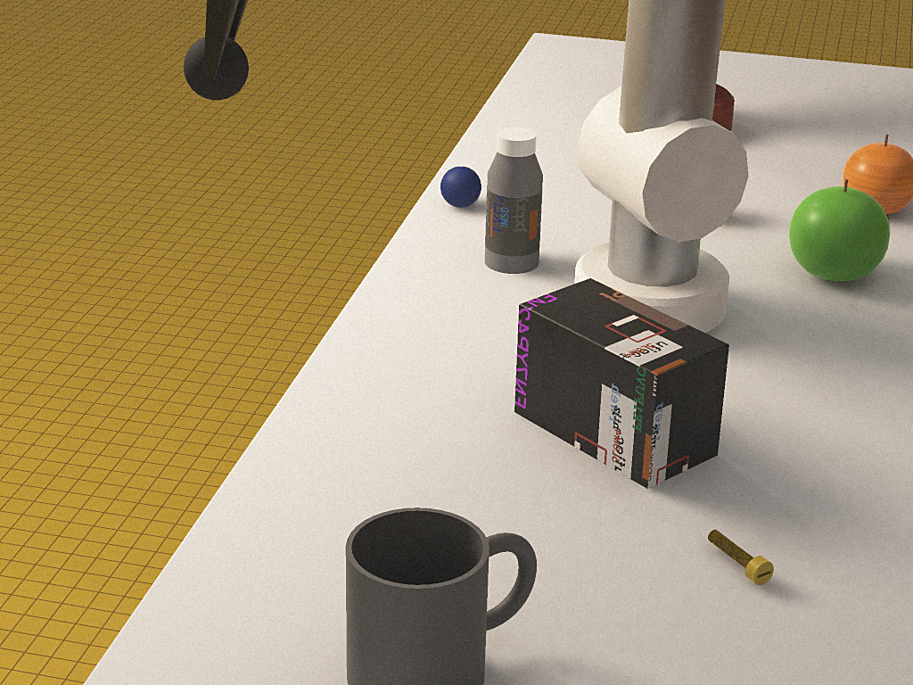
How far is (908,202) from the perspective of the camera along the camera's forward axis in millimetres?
1472

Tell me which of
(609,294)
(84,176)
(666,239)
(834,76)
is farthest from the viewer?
(84,176)

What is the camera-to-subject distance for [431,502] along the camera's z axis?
3.521ft

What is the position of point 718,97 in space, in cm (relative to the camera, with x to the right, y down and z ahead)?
(24.4, -22.8, 163.9)

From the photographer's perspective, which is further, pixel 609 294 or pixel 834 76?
pixel 834 76

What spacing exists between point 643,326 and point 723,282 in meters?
0.192

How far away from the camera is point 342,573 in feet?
3.297

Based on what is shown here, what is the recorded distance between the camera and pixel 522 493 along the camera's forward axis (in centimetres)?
108.4

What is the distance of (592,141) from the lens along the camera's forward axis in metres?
1.265

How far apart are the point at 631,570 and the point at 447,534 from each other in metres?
0.146

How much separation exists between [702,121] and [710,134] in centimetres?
1.1

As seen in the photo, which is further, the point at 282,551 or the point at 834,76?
the point at 834,76

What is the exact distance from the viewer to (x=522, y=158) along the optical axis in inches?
52.45

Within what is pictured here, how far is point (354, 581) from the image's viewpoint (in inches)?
34.40

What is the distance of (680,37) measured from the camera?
3.895 ft

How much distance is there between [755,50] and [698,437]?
3.177 m

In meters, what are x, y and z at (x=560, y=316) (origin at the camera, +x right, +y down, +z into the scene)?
(0.066, -0.017, 1.121)
